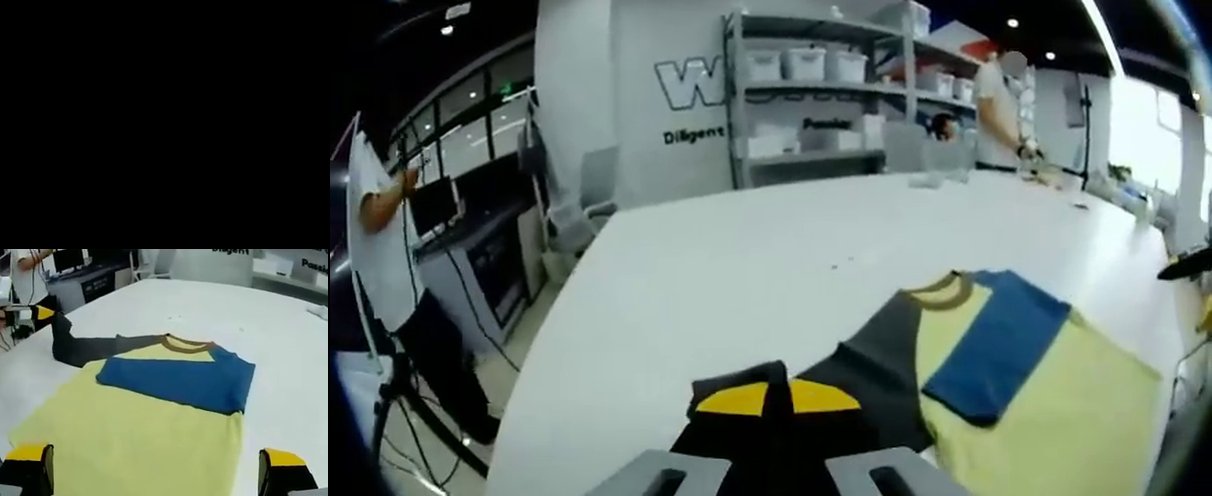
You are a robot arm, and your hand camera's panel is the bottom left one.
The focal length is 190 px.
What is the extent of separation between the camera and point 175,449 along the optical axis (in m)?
0.251

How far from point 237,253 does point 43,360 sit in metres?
2.620

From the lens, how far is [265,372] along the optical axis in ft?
1.192

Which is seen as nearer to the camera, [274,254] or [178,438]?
[178,438]

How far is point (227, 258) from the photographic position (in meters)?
2.153

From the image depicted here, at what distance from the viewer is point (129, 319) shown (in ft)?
2.035

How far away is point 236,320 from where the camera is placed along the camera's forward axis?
1.871 ft

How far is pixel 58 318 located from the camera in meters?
0.400

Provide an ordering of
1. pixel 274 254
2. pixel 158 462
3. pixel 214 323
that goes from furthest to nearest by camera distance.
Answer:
pixel 274 254 > pixel 214 323 > pixel 158 462

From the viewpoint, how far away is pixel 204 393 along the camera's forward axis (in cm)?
32.9

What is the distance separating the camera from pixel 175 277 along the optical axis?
8.092ft

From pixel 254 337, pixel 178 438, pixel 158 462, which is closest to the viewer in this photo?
pixel 158 462

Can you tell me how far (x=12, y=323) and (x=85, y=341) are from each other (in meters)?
0.229

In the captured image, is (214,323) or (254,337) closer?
(254,337)

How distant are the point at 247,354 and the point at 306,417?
8.31 inches

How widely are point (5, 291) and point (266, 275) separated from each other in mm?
2128

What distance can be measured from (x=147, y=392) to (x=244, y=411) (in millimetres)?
173

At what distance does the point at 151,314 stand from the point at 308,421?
0.565 meters

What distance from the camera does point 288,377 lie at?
34.6cm

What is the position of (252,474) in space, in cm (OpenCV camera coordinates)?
(12.0, 13.7, 20.6)

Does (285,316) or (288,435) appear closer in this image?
(288,435)

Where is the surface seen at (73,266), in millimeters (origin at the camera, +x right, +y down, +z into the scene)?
(-1405, -1647, 2349)

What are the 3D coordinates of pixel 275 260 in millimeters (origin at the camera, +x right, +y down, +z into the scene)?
(1316, -1250, 1612)
